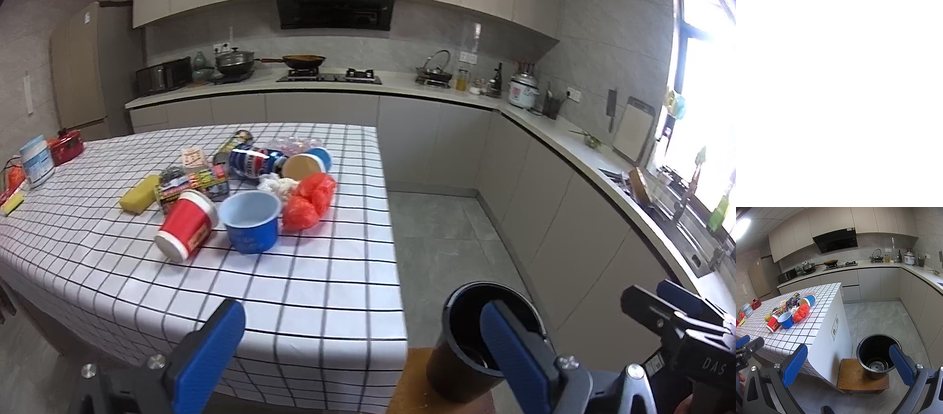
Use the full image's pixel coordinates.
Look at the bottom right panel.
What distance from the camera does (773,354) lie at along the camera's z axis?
0.34 m

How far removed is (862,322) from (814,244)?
2.02 metres

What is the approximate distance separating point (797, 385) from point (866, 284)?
2.09m

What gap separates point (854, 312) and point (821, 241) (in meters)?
1.74

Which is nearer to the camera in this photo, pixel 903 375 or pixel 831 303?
pixel 903 375

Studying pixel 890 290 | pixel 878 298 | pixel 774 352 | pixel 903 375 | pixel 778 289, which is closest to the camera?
pixel 903 375

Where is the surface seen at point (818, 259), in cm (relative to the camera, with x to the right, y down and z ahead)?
(-56.3, -130.8, 227.4)

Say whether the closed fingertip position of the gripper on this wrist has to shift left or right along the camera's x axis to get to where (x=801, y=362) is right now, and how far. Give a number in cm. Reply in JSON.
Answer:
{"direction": "left", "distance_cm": 5.6}

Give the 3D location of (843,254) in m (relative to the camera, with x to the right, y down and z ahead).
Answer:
(0.060, -1.351, 2.106)

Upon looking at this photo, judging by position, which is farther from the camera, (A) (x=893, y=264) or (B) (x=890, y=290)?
(B) (x=890, y=290)

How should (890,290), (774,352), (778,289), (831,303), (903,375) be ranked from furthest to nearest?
(778,289), (890,290), (831,303), (774,352), (903,375)

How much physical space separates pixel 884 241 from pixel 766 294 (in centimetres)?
336.9

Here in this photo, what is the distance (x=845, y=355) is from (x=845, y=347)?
0.07m

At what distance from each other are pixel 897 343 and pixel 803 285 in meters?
2.20

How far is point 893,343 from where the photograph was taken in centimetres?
47.7

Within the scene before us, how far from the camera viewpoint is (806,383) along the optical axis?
923 mm

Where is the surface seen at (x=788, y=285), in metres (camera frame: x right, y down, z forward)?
(-1.302, -0.639, 2.219)

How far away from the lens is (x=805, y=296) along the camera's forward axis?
61.3 cm

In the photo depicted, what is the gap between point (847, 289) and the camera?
2034mm

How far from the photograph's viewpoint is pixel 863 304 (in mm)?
2097

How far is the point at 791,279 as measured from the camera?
2312 mm

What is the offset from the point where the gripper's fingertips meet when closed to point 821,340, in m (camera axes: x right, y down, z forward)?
(-0.091, 0.084, 0.283)

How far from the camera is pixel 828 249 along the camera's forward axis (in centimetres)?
200.2

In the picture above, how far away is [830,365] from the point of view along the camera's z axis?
0.49 metres

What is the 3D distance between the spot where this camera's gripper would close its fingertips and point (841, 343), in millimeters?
692

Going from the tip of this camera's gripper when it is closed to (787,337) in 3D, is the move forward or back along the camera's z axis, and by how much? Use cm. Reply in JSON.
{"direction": "forward", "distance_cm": 25.1}

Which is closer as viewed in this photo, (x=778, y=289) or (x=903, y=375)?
(x=903, y=375)
